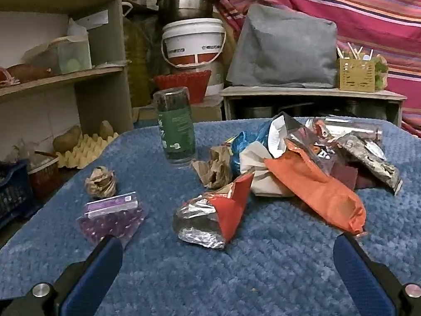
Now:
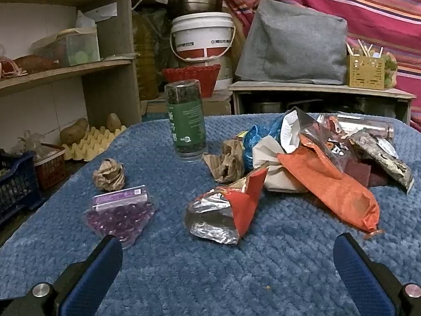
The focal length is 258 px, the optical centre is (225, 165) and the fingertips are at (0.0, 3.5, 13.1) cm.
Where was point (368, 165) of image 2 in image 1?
[355, 167]
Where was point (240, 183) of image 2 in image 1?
[227, 189]
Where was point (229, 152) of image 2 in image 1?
[217, 158]
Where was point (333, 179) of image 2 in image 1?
[319, 182]
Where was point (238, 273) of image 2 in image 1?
[225, 277]
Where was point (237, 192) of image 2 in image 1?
[223, 198]
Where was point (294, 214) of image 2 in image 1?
[281, 218]
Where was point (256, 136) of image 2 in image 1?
[243, 142]
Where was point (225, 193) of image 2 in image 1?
[211, 198]
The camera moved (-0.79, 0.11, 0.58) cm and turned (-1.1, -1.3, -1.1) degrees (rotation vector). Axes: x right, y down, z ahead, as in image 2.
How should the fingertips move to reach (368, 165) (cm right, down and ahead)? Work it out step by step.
Match in image 1: (355, 167)
Lens distortion: too large to triangulate
Depth ≈ 30.2 cm
Right of the camera ≈ 18.8 cm
Down from the camera ≈ 0.0 cm
From the fingertips = (right, down, depth) - fingertips = (18.8, 0.0, 30.2) - (0.0, 3.5, 13.1) = (18.8, -3.5, 17.1) cm
Would the fingertips close on that exact spot? no
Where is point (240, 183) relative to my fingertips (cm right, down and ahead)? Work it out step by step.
Match in image 1: (227, 189)
Lens distortion: small
With the camera's turn undone = (227, 189) rotated by (1.1, 1.3, 1.1) degrees = (232, 184)
Disparity in x = 232 - 240 = -8 px, too small to triangulate
Depth ≈ 24.8 cm
Right of the camera = (x - centre x) * depth / focal length = (240 - 225) * 24.8 / 258 = 1.4 cm
Down from the camera = (y - centre y) * depth / focal length = (183 - 165) * 24.8 / 258 = 1.7 cm
From the fingertips = (right, down, depth) - fingertips = (1.4, 1.7, 24.8) - (0.0, 3.5, 13.1) = (1.4, -1.8, 11.7) cm
Would the fingertips close on that exact spot? no
